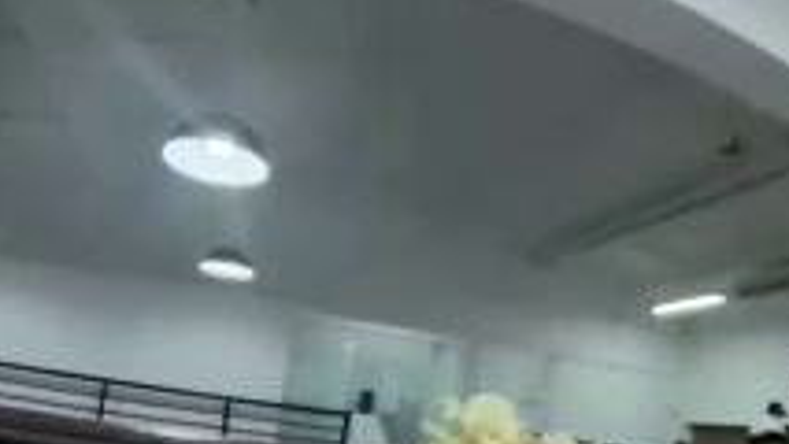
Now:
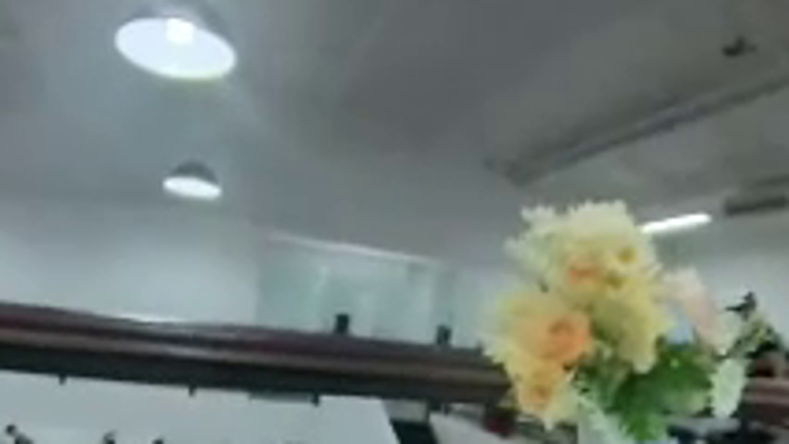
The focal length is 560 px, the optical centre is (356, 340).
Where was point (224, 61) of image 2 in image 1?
[259, 173]
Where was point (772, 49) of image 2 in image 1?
[768, 146]
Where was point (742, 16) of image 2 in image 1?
[736, 120]
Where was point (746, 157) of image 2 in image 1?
[757, 240]
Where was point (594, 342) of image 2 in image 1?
out of view
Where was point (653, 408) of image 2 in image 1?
out of view
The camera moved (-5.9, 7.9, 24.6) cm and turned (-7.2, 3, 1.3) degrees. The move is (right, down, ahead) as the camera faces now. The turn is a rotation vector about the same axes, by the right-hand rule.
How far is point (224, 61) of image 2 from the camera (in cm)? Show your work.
In image 1: (259, 173)
Lens distortion: too large to triangulate
Estimated depth: about 221.4 cm
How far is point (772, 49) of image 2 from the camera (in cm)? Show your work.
In image 1: (768, 146)
Lens distortion: too large to triangulate
Estimated depth: about 303.0 cm
